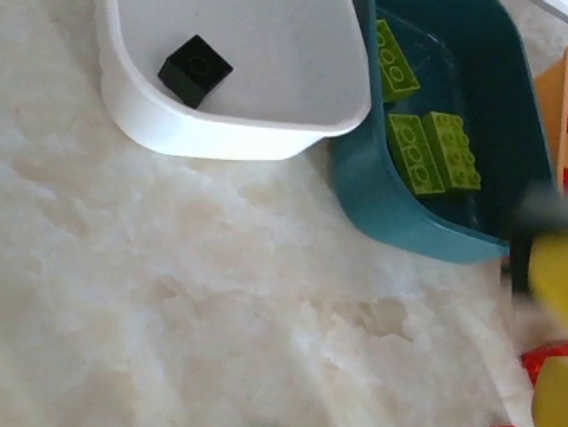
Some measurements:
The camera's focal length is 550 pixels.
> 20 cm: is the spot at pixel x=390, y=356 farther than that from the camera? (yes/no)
yes
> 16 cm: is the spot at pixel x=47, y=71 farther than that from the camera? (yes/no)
yes
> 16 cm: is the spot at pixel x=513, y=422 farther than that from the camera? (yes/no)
yes
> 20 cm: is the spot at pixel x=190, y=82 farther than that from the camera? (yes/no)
yes
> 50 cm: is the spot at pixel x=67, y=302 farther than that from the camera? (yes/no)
no
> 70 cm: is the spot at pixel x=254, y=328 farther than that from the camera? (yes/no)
no
